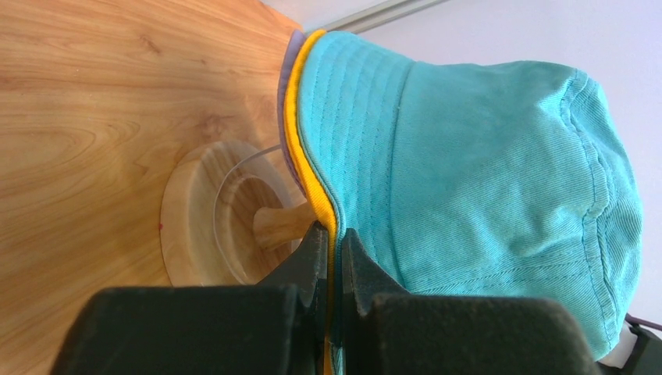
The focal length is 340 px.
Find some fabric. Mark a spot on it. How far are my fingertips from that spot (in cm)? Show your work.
Where the fingertips would meet: at (335, 232), depth: about 14.9 cm
Fabric: at (468, 163), depth: about 16.7 cm
Ahead = object depth - fingertip depth = 16.7 - 14.9 = 1.8 cm
Right of the fingertips: about 6.6 cm
Down from the fingertips: about -3.2 cm
Distance = sqrt(ahead^2 + right^2 + down^2) = sqrt(1.8^2 + 6.6^2 + (-3.2)^2) = 7.6 cm
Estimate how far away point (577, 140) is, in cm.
16.4
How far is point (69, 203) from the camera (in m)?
0.157
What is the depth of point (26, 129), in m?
0.148
